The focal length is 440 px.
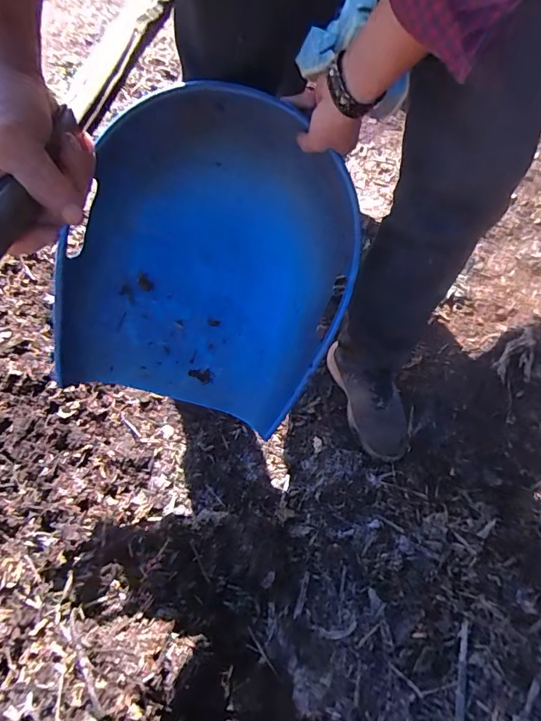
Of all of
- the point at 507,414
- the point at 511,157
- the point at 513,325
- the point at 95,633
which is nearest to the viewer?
the point at 511,157

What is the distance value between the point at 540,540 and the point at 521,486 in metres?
0.104

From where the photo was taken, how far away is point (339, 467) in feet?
2.386

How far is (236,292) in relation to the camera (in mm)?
690

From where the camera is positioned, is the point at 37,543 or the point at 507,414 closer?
the point at 37,543

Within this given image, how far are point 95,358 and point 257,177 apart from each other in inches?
13.70

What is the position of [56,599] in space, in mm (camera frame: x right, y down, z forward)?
(-275, 308, 566)

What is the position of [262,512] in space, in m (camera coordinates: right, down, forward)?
(-0.013, 0.236, 0.684)

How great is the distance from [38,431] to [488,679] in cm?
75.5

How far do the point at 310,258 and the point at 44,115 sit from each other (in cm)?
42.8

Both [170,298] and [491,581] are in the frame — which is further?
[170,298]

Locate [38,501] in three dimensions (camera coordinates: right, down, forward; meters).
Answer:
(-0.381, 0.230, 0.722)

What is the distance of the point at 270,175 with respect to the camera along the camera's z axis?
2.076ft

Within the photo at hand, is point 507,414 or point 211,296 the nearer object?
point 211,296

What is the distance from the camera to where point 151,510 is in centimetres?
70.0

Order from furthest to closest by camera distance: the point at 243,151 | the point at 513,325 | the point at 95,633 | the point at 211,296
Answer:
1. the point at 513,325
2. the point at 211,296
3. the point at 243,151
4. the point at 95,633

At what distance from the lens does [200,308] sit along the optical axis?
2.243ft

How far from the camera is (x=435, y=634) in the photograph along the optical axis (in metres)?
0.489

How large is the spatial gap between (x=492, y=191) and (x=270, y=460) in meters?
0.510

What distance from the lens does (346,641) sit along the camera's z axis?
503 mm

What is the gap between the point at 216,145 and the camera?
605 mm

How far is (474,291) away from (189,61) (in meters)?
0.708

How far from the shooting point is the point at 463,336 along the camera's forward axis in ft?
2.885
